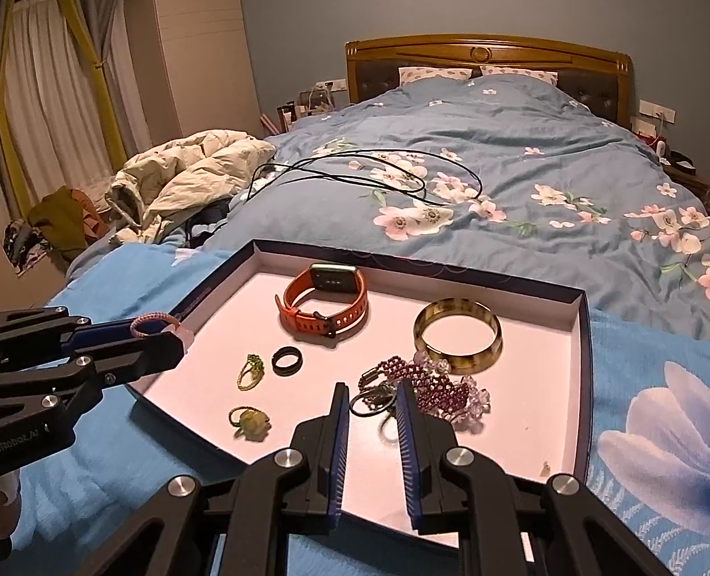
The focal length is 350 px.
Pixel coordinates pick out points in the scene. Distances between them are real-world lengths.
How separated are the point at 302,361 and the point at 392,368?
2.54 inches

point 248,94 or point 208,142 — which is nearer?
point 208,142

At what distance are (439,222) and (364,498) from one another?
49.0 centimetres

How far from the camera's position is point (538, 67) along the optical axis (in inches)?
58.63

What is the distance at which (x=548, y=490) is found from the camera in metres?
0.06

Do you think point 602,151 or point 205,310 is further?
point 602,151

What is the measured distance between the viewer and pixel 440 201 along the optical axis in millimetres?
661

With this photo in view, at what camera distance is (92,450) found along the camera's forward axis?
18.8 cm

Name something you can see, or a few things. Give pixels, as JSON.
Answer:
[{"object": "green rings", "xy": [250, 421]}, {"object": "thin metal ring", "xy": [373, 403]}]

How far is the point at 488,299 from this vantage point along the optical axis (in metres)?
0.25

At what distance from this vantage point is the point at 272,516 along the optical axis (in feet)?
0.19

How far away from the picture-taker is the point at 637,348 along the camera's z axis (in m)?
0.19

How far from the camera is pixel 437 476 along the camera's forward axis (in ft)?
0.24

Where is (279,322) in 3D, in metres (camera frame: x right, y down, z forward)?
(-0.061, 0.028, 0.275)

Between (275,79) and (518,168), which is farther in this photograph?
(275,79)

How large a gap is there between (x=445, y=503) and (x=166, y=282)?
0.37 metres

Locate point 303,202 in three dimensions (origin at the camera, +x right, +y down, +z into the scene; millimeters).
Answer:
(-88, -145, 577)

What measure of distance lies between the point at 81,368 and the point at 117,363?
0.02 metres
